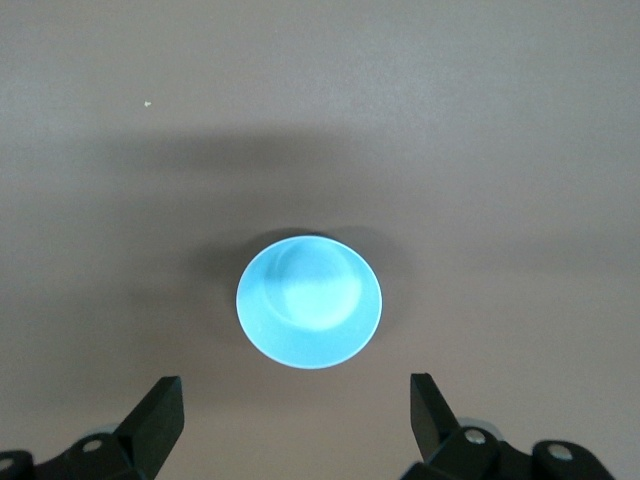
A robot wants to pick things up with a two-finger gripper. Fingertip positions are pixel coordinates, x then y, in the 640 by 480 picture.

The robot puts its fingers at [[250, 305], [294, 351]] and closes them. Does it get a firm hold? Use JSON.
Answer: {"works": false, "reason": "too_narrow"}

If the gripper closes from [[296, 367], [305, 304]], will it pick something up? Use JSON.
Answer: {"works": true}

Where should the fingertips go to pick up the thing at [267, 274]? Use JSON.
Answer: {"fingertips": [[306, 297], [362, 355]]}

